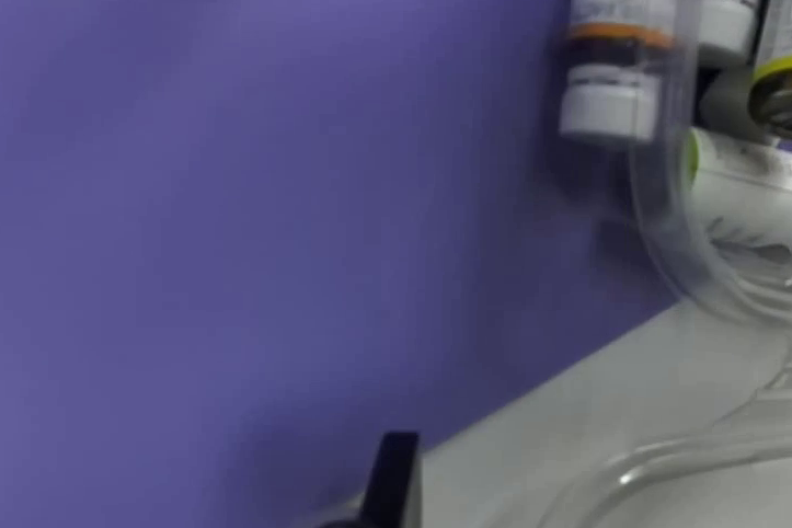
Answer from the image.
Operator: How much distance separates the camera from the lid at pixel (605, 110)? Round it.
Robot: 17 centimeters
Operator: How much length does the lid at pixel (605, 110) have? Round it.
Robot: 2 centimeters
